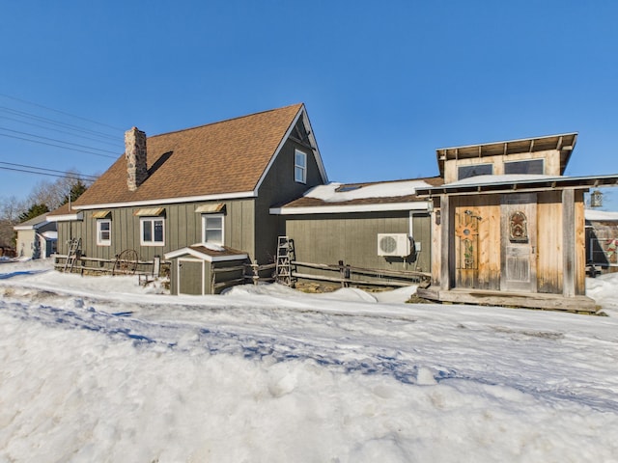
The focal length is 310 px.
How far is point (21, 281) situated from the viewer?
1507 cm

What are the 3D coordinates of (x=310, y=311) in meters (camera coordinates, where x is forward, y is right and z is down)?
(7.02, 0.03, 1.78)

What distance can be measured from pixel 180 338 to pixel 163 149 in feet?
54.8

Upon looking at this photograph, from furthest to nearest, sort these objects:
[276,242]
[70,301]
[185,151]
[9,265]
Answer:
1. [9,265]
2. [185,151]
3. [276,242]
4. [70,301]

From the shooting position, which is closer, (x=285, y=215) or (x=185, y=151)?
(x=285, y=215)

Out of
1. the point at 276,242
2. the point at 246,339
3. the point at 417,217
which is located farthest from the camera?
the point at 276,242

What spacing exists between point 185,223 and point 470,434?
43.9 feet

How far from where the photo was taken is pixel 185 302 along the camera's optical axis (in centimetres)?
864

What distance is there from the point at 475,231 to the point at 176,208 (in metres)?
11.8

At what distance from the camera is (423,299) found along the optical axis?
28.6 feet

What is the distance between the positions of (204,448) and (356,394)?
48.5 inches

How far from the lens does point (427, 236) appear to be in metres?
10.6

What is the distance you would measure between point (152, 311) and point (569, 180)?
10194mm

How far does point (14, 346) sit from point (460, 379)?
220 inches

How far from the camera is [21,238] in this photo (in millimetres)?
29750

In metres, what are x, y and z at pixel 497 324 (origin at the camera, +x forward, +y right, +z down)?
(5.74, 3.45, 1.70)

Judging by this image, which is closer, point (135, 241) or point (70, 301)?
point (70, 301)

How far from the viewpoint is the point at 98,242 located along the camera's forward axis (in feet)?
53.9

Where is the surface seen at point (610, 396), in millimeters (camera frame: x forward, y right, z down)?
(2719, 2608, 1431)

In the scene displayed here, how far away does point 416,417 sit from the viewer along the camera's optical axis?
2.29m

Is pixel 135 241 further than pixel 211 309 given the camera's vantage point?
Yes

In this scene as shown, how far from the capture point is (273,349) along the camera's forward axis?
365 centimetres

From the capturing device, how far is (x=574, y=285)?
7.43m
